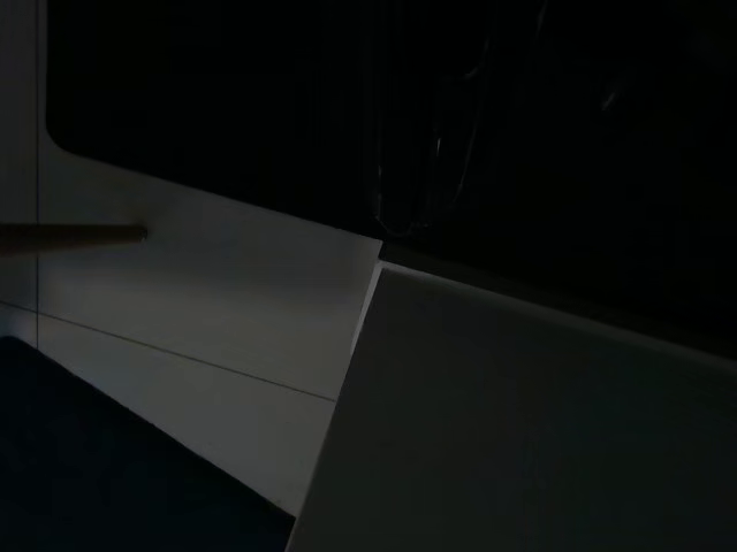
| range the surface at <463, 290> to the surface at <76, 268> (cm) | 67.7 |
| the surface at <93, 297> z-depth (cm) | 81.6 |
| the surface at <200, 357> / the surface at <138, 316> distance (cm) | 13.0 |
